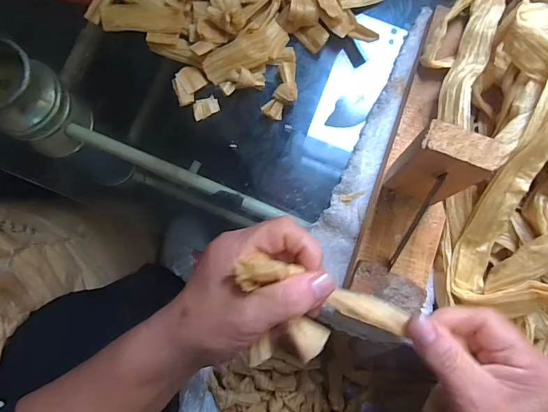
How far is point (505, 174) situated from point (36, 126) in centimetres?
43.4

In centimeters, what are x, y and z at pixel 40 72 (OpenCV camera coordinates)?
(-23.3, -13.2, 39.8)

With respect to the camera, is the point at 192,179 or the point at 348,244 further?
the point at 192,179

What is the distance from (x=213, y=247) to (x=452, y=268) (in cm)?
19.3

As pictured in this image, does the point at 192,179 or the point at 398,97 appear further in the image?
the point at 192,179

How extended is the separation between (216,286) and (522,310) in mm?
235

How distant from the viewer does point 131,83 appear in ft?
2.161

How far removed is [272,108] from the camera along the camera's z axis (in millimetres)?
344

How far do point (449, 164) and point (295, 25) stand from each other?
7.97 inches

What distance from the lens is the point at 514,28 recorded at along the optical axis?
0.934ft

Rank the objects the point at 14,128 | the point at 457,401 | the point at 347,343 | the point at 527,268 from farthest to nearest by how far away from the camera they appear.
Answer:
the point at 347,343 → the point at 14,128 → the point at 527,268 → the point at 457,401

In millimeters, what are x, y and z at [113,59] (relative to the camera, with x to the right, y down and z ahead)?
(-250, -228, 625)

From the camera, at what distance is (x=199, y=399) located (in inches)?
14.41

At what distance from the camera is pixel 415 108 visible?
33.5 centimetres

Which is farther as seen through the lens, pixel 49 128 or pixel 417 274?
pixel 49 128

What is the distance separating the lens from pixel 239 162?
77.5 centimetres

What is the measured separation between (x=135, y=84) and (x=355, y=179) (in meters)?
0.475

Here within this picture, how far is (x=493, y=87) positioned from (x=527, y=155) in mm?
80

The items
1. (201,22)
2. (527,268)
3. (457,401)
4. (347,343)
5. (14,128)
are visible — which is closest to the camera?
(457,401)

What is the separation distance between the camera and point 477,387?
233 millimetres

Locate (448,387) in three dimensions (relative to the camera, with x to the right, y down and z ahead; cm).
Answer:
(10.3, 10.7, 23.5)

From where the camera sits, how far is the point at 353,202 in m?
0.343

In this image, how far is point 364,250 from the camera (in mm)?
320
